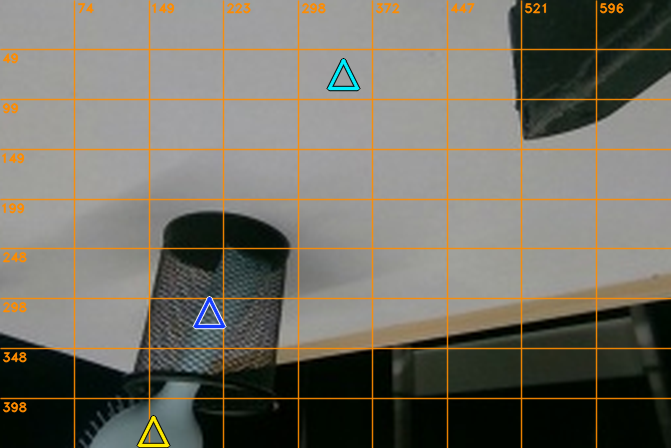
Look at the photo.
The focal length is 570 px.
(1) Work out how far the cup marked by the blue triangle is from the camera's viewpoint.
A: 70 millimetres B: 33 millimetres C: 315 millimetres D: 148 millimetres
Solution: C
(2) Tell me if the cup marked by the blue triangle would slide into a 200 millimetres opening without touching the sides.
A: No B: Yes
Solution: B
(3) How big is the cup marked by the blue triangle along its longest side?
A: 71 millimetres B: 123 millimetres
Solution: B
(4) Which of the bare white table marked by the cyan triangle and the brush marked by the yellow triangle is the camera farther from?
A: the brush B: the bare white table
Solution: A
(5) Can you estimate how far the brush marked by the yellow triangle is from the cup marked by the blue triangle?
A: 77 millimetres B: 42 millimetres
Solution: A
